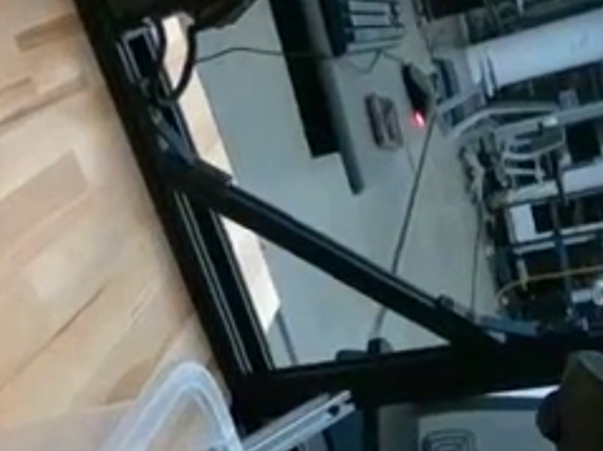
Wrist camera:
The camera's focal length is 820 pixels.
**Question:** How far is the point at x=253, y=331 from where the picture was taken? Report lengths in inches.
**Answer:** 29.3 inches.

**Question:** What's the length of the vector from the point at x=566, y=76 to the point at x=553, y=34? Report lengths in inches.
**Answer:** 10.4 inches.

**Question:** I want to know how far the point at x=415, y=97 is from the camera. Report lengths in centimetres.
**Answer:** 153.4 centimetres.

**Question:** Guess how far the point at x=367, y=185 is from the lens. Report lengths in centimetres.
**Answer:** 110.3 centimetres.

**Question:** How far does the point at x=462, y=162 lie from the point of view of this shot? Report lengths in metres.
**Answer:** 5.333 metres.

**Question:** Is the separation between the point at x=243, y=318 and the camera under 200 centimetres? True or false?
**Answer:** True.

